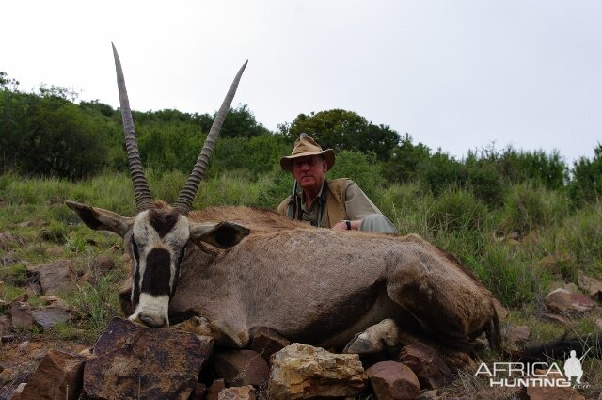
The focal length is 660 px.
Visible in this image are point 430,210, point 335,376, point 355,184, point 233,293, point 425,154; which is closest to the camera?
point 335,376

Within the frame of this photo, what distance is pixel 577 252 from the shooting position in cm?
843

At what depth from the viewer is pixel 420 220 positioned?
9.05 m

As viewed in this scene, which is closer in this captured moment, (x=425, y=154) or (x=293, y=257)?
(x=293, y=257)

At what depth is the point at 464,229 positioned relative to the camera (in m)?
9.10

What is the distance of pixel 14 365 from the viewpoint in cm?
481

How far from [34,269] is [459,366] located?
4.90m

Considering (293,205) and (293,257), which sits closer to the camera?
(293,257)

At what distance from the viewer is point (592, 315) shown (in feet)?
20.5

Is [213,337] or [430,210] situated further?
[430,210]

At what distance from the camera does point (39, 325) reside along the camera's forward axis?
5.65 metres

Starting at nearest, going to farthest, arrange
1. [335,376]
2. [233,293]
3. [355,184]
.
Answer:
[335,376], [233,293], [355,184]

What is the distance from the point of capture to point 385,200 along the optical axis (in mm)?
10188

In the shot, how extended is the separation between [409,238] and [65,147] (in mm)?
13182

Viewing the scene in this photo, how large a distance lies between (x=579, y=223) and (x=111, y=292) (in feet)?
21.0

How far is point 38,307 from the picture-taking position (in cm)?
599

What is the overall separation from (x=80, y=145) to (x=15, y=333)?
11.9 metres

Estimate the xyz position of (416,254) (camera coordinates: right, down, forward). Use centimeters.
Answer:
(85, 40, 488)

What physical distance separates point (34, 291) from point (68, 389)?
3.35 metres

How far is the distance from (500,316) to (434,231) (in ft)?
9.92

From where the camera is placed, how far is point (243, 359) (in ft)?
14.9

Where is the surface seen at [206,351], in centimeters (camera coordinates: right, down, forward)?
(-61, 98, 429)

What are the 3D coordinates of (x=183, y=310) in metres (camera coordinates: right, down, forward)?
(-0.90, 0.84, 5.06)
